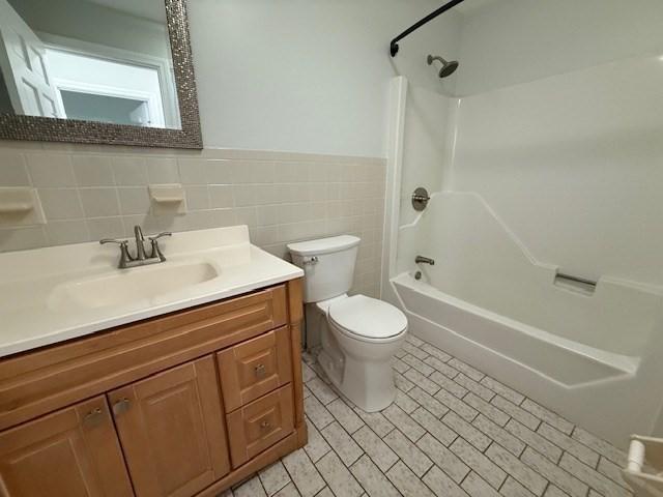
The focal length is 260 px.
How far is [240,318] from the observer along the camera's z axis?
0.81 meters

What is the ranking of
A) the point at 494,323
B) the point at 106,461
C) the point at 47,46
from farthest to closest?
the point at 494,323, the point at 47,46, the point at 106,461

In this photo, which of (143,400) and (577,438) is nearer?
(143,400)

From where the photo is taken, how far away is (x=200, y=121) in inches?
41.6

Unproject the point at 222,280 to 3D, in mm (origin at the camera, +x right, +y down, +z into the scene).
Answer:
(-338, 98, 816)

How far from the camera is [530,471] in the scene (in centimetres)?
101

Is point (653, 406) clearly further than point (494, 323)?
No

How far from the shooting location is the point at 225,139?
1.14 meters

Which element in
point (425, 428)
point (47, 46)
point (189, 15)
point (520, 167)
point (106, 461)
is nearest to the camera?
point (106, 461)

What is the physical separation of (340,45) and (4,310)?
65.5 inches

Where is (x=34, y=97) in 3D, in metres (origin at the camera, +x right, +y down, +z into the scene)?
(-0.90, -0.46, 0.80)

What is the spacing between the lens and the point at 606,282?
1460 mm

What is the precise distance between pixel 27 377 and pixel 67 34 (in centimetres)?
100

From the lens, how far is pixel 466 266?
200 centimetres

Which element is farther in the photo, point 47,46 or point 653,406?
point 653,406

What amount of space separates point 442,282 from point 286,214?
142 centimetres

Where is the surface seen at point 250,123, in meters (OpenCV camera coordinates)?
(-0.37, -0.56, 1.18)

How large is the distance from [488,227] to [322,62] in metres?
1.49

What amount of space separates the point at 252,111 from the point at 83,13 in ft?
1.86

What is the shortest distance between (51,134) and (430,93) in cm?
202

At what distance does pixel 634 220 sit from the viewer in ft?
4.66

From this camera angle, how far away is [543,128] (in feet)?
5.47

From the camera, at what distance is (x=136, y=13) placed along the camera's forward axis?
2.94 feet
